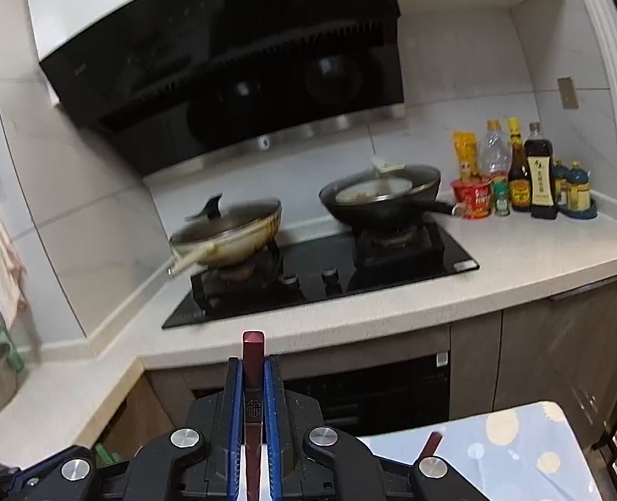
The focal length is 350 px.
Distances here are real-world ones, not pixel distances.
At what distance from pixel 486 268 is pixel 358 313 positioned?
0.306 metres

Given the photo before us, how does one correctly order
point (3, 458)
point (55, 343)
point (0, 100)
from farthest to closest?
point (55, 343), point (0, 100), point (3, 458)

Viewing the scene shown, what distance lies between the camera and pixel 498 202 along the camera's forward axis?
955mm

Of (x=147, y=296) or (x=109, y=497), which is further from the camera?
(x=147, y=296)

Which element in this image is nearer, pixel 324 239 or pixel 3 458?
pixel 3 458

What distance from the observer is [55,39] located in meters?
0.635

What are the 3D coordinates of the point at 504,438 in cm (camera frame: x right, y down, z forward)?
(27.4, 23.7, 37.2)

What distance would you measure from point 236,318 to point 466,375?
0.538m

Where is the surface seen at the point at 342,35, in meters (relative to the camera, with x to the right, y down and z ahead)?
(0.105, -0.536, 0.766)

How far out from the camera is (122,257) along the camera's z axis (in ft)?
3.110

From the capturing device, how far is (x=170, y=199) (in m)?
1.198

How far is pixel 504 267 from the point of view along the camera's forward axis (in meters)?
0.683

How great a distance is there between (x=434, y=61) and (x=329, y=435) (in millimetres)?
1218

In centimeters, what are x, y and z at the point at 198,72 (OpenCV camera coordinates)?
(-25.6, -45.1, 77.0)

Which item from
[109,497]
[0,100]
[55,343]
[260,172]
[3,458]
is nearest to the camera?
[109,497]

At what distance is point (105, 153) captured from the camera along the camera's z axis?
0.949 m

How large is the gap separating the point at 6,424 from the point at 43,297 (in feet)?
1.107

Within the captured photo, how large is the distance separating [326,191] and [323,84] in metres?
0.314

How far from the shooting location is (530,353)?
0.664m

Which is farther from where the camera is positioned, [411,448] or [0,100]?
[0,100]

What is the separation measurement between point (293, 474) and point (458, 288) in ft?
2.202

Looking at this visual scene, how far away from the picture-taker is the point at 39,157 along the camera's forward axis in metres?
0.665

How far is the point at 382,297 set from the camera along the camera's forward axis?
2.325 ft
